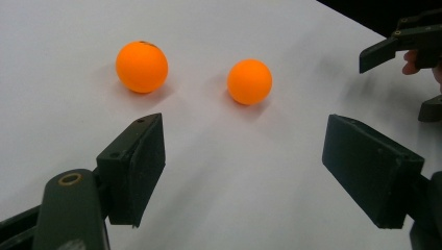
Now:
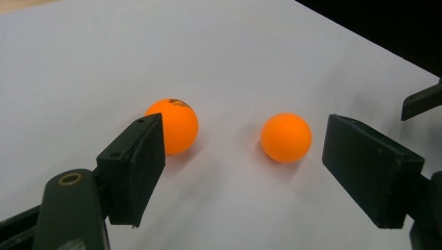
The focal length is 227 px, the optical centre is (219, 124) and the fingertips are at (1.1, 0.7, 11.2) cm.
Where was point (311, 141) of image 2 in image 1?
[271, 84]
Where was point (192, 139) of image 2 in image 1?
[162, 79]
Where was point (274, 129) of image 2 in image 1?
[240, 74]
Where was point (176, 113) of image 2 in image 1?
[145, 53]
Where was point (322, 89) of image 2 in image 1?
[292, 50]
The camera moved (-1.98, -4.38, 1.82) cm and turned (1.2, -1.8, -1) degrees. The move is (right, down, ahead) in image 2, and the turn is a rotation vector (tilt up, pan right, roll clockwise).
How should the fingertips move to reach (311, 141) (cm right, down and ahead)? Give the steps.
In image 1: (271, 84)
Lens distortion: small
Without the rotation = (271, 84) rotated by (-1.2, 1.8, 1) degrees = (279, 90)
Shift in y = 90 - 141 = -51 px
Pixels from centre = 90 - 124 = -34 px
Depth = (focal length × move down - pixels from centre × move ahead) / shift = (227 × (-4.38) - (-34) × 1.82) / (-51) = (-994.26 - (-61.88)) / (-51) = -932.38 / (-51) = 18.3 cm
Right of the camera = (x - centre x) × depth / focal length = (311 - 219) × 18.3 / 227 = 7.4 cm
Down from the camera = (y - centre y) × depth / focal length = (141 - 124) × 18.3 / 227 = 1.4 cm
From the fingertips = (right, down, depth) - fingertips = (7.4, 1.4, 18.3) - (1.1, 0.7, 11.2) = (6.3, 0.7, 7.1) cm
Between the fingers? no
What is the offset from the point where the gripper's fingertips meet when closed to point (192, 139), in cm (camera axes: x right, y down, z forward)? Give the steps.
In image 1: (162, 79)
Lens distortion: small
Without the rotation = (162, 79) rotated by (-1.2, 1.8, 1) degrees = (170, 83)
Shift in y = 83 - 139 = -56 px
Pixels from centre = 83 - 124 = -41 px
Depth = (focal length × move down - pixels from centre × move ahead) / shift = (227 × (-4.38) - (-41) × 1.82) / (-56) = (-994.26 - (-74.62)) / (-56) = -919.64 / (-56) = 16.4 cm
Right of the camera = (x - centre x) × depth / focal length = (192 - 219) × 16.4 / 227 = -2.0 cm
Down from the camera = (y - centre y) × depth / focal length = (139 - 124) × 16.4 / 227 = 1.1 cm
From the fingertips = (right, down, depth) - fingertips = (-2.0, 1.1, 16.4) - (1.1, 0.7, 11.2) = (-3.1, 0.4, 5.2) cm
Between the fingers? no
